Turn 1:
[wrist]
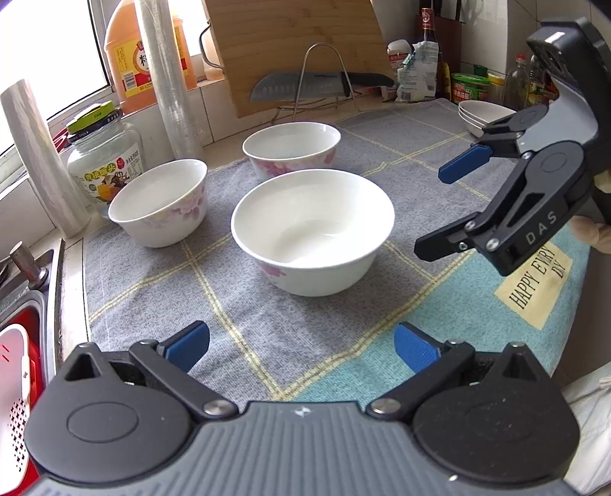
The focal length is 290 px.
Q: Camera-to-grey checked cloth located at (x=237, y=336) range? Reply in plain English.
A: The z-distance from the camera to the grey checked cloth located at (x=237, y=336) is 183 mm.
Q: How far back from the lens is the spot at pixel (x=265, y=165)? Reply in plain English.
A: The camera sees the spot at pixel (x=265, y=165) at a depth of 267 mm.
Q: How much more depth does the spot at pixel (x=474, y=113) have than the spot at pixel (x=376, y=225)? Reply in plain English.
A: The extra depth of the spot at pixel (x=474, y=113) over the spot at pixel (x=376, y=225) is 224 mm.
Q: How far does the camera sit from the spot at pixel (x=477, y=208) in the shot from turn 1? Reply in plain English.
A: Looking through the camera, the spot at pixel (x=477, y=208) in the shot from turn 1 is about 260 mm away.
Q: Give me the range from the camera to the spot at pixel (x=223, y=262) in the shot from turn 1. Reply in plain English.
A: The camera sees the spot at pixel (x=223, y=262) in the shot from turn 1 at a depth of 239 mm.
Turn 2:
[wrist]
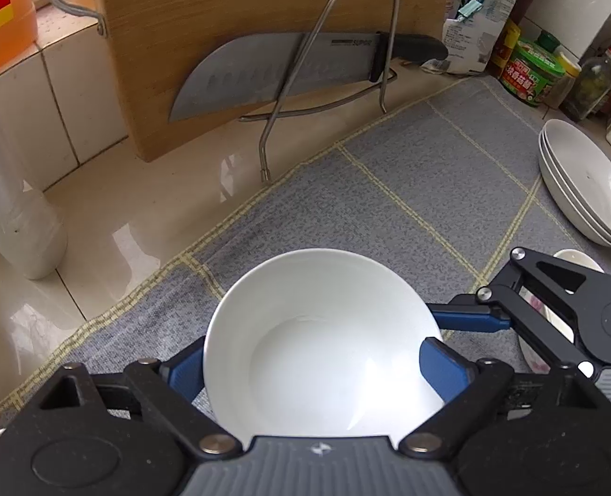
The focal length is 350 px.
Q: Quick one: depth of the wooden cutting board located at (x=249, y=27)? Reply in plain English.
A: The wooden cutting board located at (x=249, y=27) sits 168 mm from the camera.
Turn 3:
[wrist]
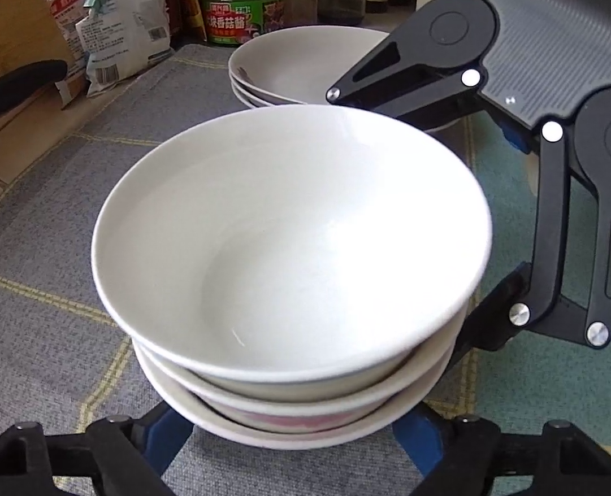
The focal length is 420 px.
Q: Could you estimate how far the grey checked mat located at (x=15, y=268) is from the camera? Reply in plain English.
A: The grey checked mat located at (x=15, y=268) is at a depth of 213 mm.
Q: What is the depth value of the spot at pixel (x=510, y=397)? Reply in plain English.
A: The distance from the camera to the spot at pixel (x=510, y=397) is 168 mm.
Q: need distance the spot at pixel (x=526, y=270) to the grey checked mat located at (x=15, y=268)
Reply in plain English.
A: The distance from the spot at pixel (x=526, y=270) to the grey checked mat located at (x=15, y=268) is 265 mm.
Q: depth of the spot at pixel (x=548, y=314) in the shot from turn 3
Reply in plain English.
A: From the lens, the spot at pixel (x=548, y=314) in the shot from turn 3 is about 118 mm away.
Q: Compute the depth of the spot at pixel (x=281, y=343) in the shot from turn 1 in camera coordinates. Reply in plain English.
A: The camera sees the spot at pixel (x=281, y=343) in the shot from turn 1 at a depth of 176 mm.
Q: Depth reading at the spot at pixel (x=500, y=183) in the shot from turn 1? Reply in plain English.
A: The camera is separated from the spot at pixel (x=500, y=183) in the shot from turn 1 by 292 mm.
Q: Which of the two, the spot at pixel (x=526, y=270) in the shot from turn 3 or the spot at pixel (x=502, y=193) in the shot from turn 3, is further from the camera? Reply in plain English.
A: Looking at the spot at pixel (x=526, y=270) in the shot from turn 3 and the spot at pixel (x=502, y=193) in the shot from turn 3, the one further back is the spot at pixel (x=502, y=193) in the shot from turn 3.
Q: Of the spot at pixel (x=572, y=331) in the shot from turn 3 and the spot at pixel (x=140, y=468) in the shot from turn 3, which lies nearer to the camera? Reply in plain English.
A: From the camera's viewpoint, the closer of the spot at pixel (x=572, y=331) in the shot from turn 3 and the spot at pixel (x=140, y=468) in the shot from turn 3 is the spot at pixel (x=140, y=468) in the shot from turn 3.
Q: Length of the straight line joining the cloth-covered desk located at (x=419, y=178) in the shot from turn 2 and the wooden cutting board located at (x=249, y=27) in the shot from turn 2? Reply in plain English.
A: Between the cloth-covered desk located at (x=419, y=178) in the shot from turn 2 and the wooden cutting board located at (x=249, y=27) in the shot from turn 2, the distance is 185 mm.
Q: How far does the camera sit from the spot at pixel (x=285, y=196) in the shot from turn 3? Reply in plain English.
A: The estimated depth of the spot at pixel (x=285, y=196) in the shot from turn 3 from the camera is 153 mm.
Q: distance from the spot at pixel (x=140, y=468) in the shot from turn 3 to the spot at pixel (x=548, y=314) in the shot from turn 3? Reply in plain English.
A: Measured point to point, the spot at pixel (x=140, y=468) in the shot from turn 3 and the spot at pixel (x=548, y=314) in the shot from turn 3 are 123 mm apart.
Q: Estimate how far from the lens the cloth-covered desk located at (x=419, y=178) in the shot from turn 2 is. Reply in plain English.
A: Judging by eye, the cloth-covered desk located at (x=419, y=178) in the shot from turn 2 is 283 mm from the camera.
